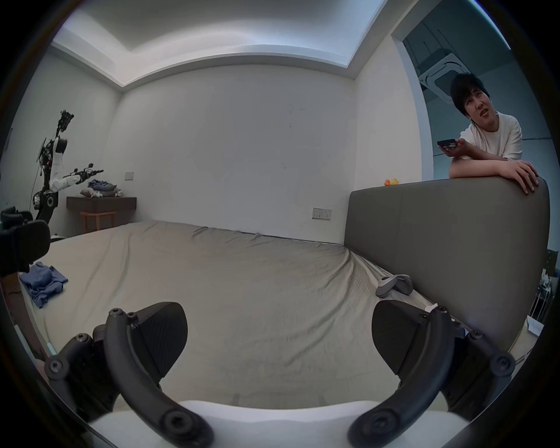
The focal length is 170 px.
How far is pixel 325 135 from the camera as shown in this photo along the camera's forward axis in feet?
4.498

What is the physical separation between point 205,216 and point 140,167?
104.4 cm

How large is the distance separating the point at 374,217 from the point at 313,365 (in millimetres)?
957

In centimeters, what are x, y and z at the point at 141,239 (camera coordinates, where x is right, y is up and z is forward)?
(-89.1, -9.6, 81.9)

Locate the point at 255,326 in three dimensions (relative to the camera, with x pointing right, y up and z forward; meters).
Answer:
(-0.061, -0.254, 0.360)

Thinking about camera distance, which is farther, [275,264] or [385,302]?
[275,264]

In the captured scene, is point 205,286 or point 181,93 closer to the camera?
point 205,286

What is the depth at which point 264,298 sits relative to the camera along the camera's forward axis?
49.6cm

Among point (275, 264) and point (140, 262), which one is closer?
point (140, 262)

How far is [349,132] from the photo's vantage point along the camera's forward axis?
4.478 feet

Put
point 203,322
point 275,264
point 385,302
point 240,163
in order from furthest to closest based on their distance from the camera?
point 240,163, point 275,264, point 203,322, point 385,302

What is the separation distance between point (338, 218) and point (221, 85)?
1844 mm

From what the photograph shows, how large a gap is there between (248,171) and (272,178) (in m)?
0.225

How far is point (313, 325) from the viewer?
0.380m

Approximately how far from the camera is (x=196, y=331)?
0.978ft

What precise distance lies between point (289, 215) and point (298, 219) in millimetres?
85

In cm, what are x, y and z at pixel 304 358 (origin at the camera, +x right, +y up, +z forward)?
(5.2, -27.8, 26.9)

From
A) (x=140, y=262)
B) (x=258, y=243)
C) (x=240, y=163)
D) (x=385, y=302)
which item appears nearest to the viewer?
(x=385, y=302)

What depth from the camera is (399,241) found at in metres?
0.698

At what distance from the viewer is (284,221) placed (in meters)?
1.466

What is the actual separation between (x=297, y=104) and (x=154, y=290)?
1747mm

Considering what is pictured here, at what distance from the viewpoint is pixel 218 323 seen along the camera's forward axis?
344 millimetres

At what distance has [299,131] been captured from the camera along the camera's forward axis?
136.6cm
